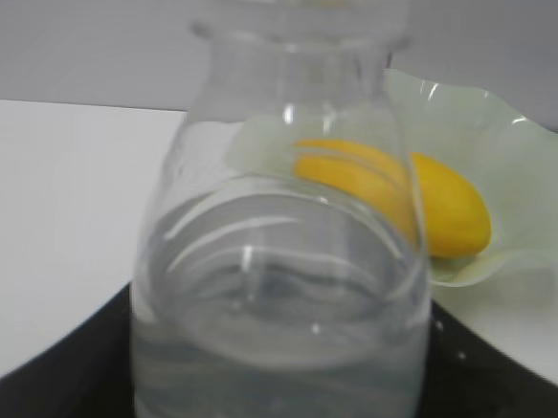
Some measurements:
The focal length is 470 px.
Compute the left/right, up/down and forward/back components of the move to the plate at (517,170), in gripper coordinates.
right: 0.169 m; down: 0.033 m; forward: 0.202 m
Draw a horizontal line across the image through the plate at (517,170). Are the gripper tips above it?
no
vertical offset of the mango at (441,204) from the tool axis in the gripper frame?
down: 0.032 m
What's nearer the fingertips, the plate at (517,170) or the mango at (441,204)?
mango
